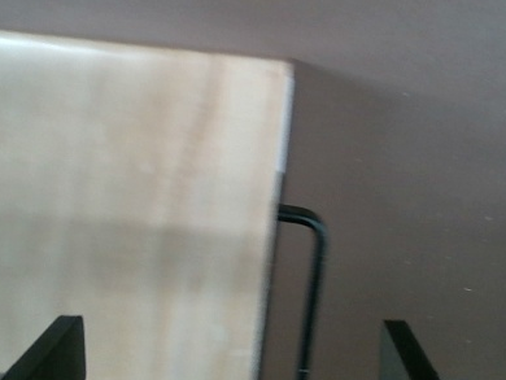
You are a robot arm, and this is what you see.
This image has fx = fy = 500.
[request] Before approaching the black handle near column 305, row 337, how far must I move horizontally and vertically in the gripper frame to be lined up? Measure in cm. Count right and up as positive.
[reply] [+5, -14]
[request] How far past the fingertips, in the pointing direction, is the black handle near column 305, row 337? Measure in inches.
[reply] 12
